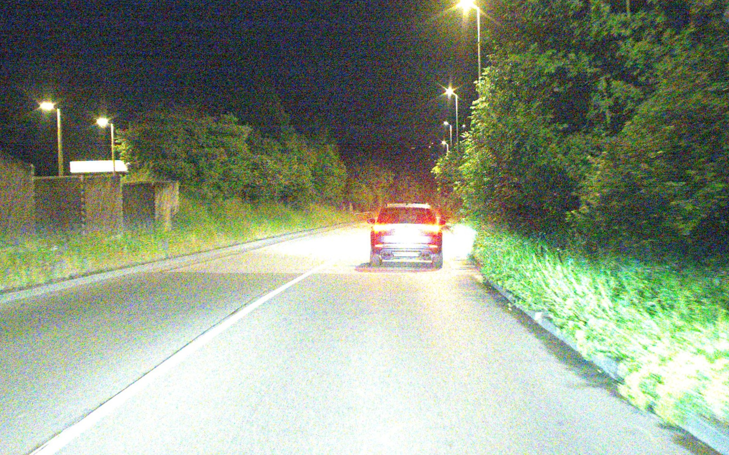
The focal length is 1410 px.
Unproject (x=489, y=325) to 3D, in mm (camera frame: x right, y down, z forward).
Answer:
(1598, 1242, 17982)

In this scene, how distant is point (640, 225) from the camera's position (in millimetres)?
12048

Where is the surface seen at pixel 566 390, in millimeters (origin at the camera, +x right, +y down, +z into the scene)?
(1668, 1336, 11640)

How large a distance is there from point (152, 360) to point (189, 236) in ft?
84.6

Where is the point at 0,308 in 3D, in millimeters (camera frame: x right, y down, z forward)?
(-5285, 1162, 20381)

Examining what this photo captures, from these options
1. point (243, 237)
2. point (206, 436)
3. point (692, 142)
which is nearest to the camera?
point (206, 436)

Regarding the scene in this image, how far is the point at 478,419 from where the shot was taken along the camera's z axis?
10.1 meters

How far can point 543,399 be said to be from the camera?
36.6 ft

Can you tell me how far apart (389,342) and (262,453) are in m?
7.27

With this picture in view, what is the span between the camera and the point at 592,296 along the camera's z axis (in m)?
14.1

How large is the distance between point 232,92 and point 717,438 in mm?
65525

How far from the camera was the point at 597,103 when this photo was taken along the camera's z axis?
19.6m

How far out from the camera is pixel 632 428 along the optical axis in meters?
9.76

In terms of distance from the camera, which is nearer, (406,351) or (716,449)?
(716,449)

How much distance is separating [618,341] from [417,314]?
285 inches

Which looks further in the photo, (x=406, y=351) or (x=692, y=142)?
(x=406, y=351)

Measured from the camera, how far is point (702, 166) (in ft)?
40.4

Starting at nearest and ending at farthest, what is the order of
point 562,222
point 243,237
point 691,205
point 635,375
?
point 635,375 < point 691,205 < point 562,222 < point 243,237

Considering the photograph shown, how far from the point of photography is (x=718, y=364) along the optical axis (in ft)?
31.8

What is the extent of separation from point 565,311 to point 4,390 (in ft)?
22.5

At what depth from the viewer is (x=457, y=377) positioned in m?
12.6

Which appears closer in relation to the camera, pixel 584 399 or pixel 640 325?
pixel 584 399

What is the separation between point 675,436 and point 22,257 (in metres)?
17.4
